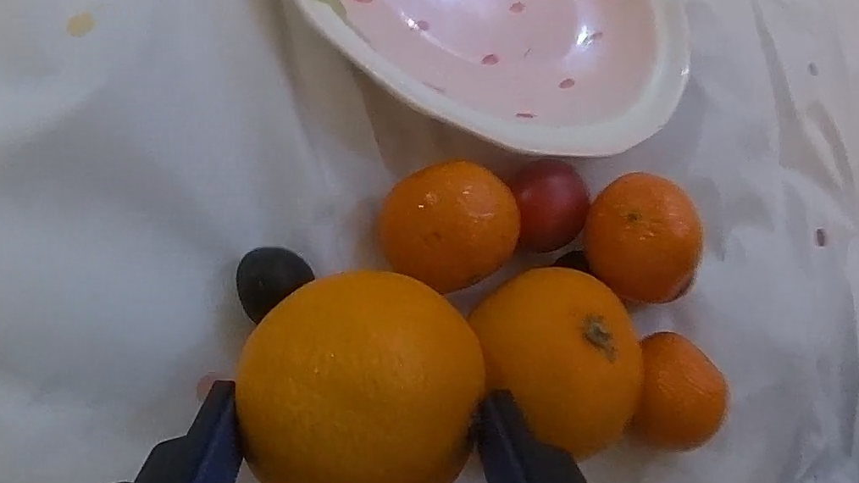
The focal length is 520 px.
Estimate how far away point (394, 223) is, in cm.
14.9
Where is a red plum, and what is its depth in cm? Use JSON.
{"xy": [549, 206], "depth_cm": 16.4}
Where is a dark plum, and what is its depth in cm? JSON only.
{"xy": [269, 282], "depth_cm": 13.8}
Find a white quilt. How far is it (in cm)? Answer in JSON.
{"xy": [36, 197], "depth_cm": 12.8}
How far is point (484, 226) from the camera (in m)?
0.148
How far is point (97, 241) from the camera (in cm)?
13.5
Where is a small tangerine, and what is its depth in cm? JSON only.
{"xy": [680, 392], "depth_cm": 14.4}
